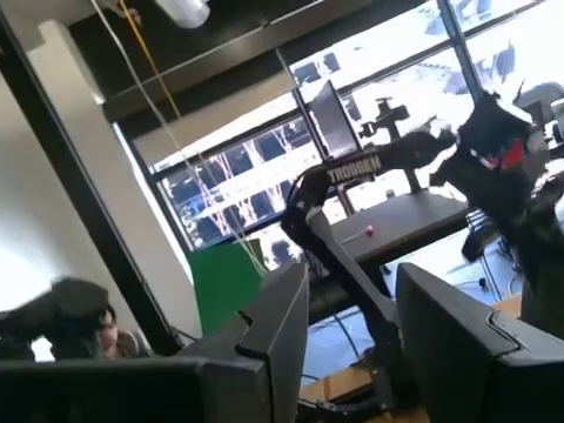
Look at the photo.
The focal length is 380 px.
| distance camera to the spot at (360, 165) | 59 cm. |
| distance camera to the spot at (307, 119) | 375 cm. |
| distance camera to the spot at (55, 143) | 65 cm. |
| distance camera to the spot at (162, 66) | 371 cm. |
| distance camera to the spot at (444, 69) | 357 cm. |
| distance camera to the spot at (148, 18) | 364 cm. |
